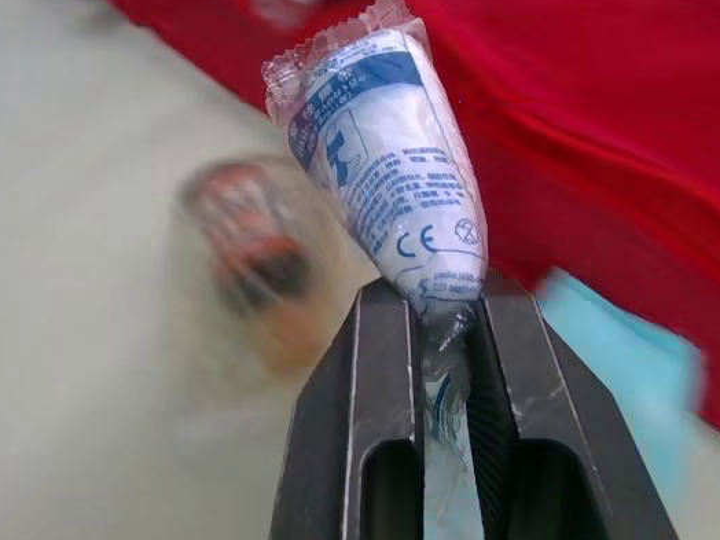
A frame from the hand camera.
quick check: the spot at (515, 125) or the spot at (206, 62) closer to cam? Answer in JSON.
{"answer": "spot at (515, 125)"}

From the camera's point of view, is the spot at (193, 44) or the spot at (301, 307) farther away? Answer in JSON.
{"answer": "spot at (193, 44)"}

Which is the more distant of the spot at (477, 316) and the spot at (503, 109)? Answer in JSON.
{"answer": "spot at (503, 109)"}

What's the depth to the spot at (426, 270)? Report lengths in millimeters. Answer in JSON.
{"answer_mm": 78}

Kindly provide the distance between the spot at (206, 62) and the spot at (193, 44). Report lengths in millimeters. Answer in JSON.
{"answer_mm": 11}

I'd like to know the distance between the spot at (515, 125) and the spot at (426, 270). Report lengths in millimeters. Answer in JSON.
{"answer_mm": 111}

